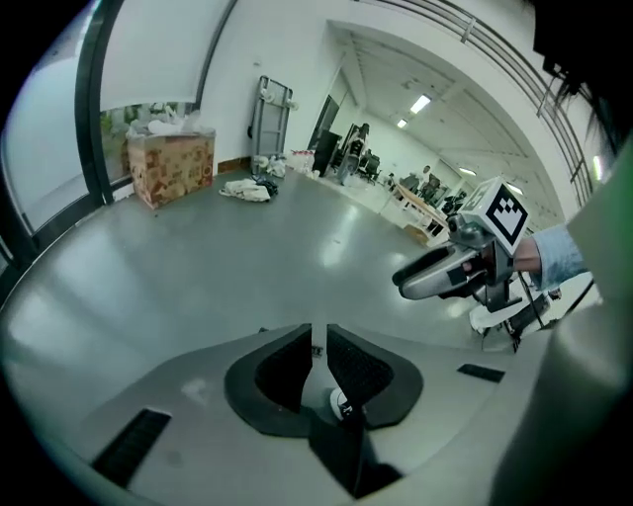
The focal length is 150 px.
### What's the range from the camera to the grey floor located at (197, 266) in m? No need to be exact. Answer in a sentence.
The distance between the lens and the grey floor located at (197, 266) is 0.62 meters.

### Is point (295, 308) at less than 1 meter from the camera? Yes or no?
yes

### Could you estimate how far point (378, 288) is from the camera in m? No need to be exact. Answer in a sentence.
Looking through the camera, point (378, 288) is about 1.00 meters away.

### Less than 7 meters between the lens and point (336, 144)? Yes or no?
yes

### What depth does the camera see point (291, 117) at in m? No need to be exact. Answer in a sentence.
From the viewpoint of this photo, point (291, 117) is 1.71 meters away.

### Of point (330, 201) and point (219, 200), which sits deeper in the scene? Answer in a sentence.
Looking at point (330, 201) and point (219, 200), the one further back is point (330, 201).

